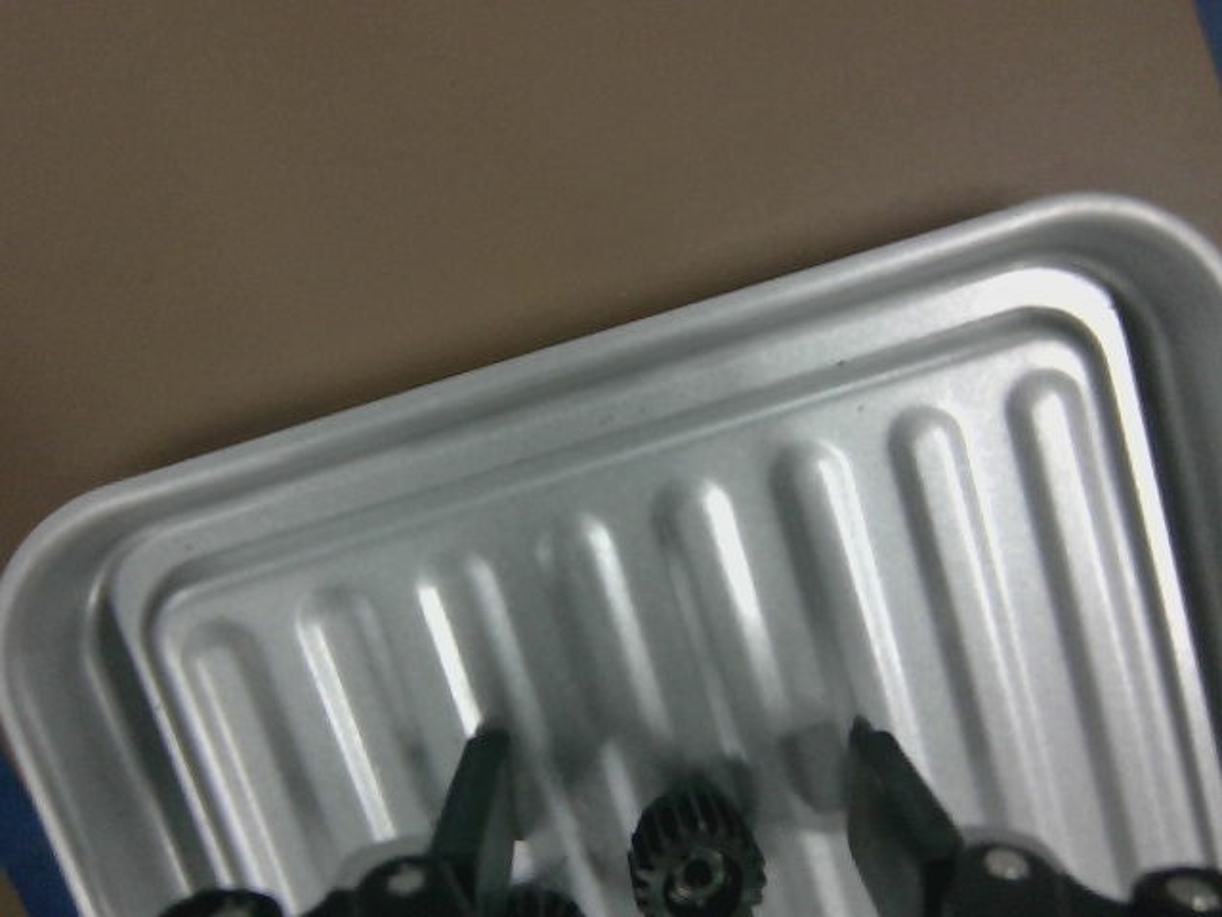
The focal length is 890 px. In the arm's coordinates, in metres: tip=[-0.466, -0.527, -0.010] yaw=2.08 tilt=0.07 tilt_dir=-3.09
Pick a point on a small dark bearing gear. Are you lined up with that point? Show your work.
Small dark bearing gear: at (697, 866)
Going straight down, the gripper lands at: (680, 778)
Offset right in the picture: about 0.001 m
Offset up in the picture: about -0.009 m
Picture right, in the arm's axes = (cos(yaw), sin(yaw)) = (cos(2.08), sin(2.08)) = (-0.487, 0.873)
Picture up, in the arm's axes = (-sin(yaw), cos(yaw)) = (-0.873, -0.487)
Move = offset right * picture right + offset up * picture up = 0.001 * (-0.487, 0.873) + (-0.009) * (-0.873, -0.487) = (0.007, 0.005) m
Target = tip + move = (-0.466, -0.527) + (0.007, 0.005) = (-0.459, -0.522) m
Distance to move = sqrt(0.007^2 + 0.005^2) = 0.009 m
Lined up (within 0.02 m)? 0.009 < 0.02, so yes
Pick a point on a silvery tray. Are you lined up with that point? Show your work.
Silvery tray: at (575, 423)
Going straight down, the gripper lands at: (680, 778)
Offset right in the picture: about -0.017 m
Offset up in the picture: about 0.064 m
Picture right, in the arm's axes = (cos(yaw), sin(yaw)) = (cos(2.08), sin(2.08)) = (-0.487, 0.873)
Picture up, in the arm's axes = (-sin(yaw), cos(yaw)) = (-0.873, -0.487)
Move = offset right * picture right + offset up * picture up = -0.017 * (-0.487, 0.873) + 0.064 * (-0.873, -0.487) = (-0.048, -0.046) m
Target = tip + move = (-0.466, -0.527) + (-0.048, -0.046) = (-0.514, -0.573) m
Distance to move = sqrt((-0.048)^2 + (-0.046)^2) = 0.066 m
Lined up (within 0.02 m)? 0.066 >= 0.02, so no
